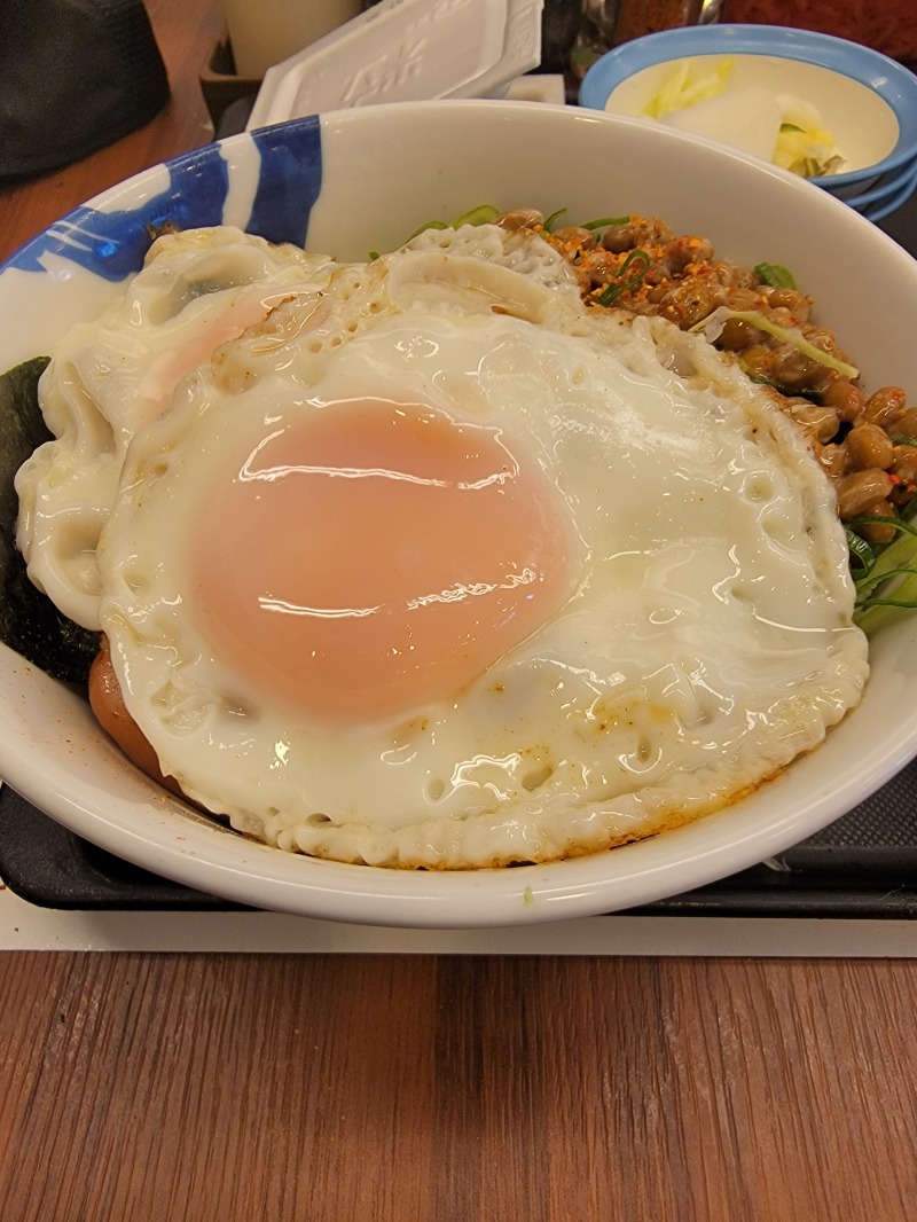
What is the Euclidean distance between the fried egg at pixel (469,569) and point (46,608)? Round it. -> 6 cm
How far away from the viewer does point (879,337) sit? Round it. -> 18 cm
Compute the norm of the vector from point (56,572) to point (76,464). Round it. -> 2 cm
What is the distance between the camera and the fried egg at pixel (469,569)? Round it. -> 16 cm
